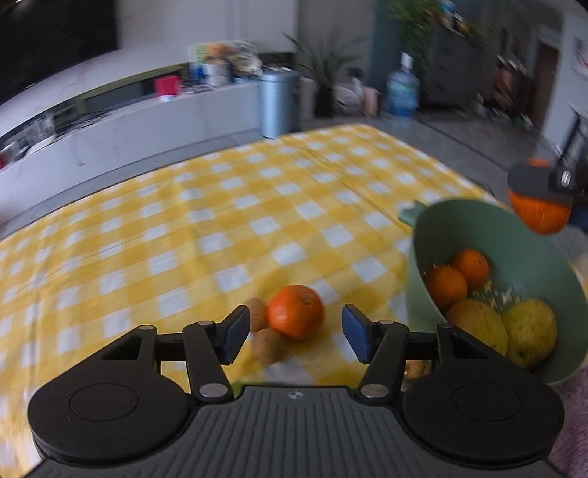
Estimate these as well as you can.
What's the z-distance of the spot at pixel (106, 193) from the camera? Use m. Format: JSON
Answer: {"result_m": 0.37}
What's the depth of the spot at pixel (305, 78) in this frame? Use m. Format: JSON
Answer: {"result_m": 1.57}
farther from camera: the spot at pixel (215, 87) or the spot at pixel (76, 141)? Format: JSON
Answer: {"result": "spot at pixel (215, 87)"}
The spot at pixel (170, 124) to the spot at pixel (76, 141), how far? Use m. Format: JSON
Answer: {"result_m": 0.57}
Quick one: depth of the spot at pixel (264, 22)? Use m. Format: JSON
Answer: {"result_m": 1.38}
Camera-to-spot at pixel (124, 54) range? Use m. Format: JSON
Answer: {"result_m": 1.08}
